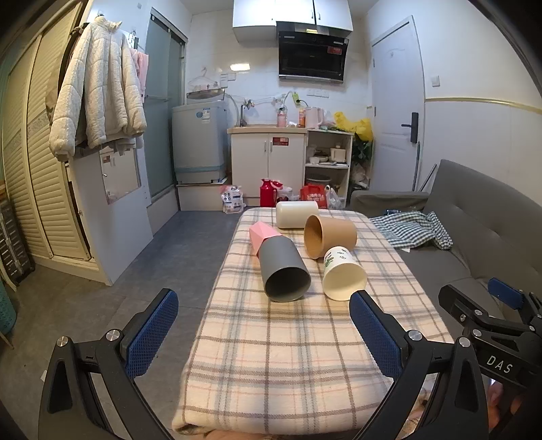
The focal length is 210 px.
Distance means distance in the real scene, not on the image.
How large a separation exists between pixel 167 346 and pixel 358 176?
2360mm

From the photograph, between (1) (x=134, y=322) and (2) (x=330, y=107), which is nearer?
(1) (x=134, y=322)

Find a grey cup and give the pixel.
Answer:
(283, 269)

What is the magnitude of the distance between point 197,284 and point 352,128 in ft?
6.784

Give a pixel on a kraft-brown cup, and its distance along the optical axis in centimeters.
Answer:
(330, 235), 38.4 centimeters

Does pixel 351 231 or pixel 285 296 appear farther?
pixel 351 231

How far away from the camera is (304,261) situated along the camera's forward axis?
0.417m

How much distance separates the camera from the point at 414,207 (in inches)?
41.46

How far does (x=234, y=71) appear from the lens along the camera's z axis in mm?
1856

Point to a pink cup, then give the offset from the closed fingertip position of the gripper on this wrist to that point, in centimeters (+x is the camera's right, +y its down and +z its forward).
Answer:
(263, 235), offset (0.0, -2.7, 26.2)

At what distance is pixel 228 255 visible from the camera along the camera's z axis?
433mm

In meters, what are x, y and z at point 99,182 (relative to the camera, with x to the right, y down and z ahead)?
(-0.926, -0.279, 0.885)

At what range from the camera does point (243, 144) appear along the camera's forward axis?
6.160 feet

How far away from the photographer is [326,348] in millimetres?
235

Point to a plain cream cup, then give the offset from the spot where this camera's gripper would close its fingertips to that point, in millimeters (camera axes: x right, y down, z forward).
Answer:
[297,214], offset (85, -77, 381)

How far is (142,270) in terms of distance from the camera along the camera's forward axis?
117.1cm

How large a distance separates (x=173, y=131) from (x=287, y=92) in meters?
1.306

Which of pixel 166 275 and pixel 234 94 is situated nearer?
pixel 166 275

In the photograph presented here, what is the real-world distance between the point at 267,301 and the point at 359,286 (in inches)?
6.00

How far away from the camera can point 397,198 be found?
1.065m

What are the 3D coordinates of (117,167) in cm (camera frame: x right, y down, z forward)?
(-92.5, -40.8, 103.9)
